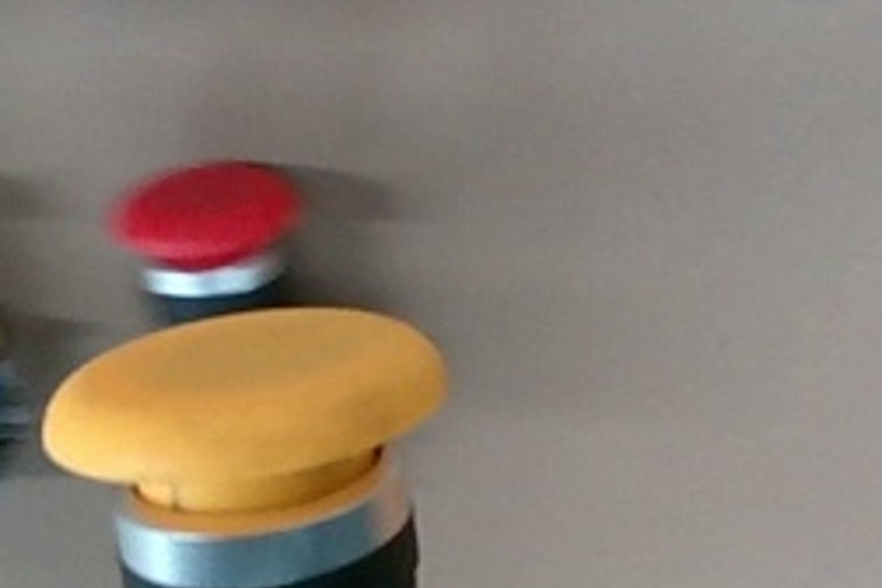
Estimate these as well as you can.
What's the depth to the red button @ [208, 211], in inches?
Maybe 11.2 in.

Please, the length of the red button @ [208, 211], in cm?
About 3.9 cm, I think.

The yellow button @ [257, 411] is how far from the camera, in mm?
About 124 mm.

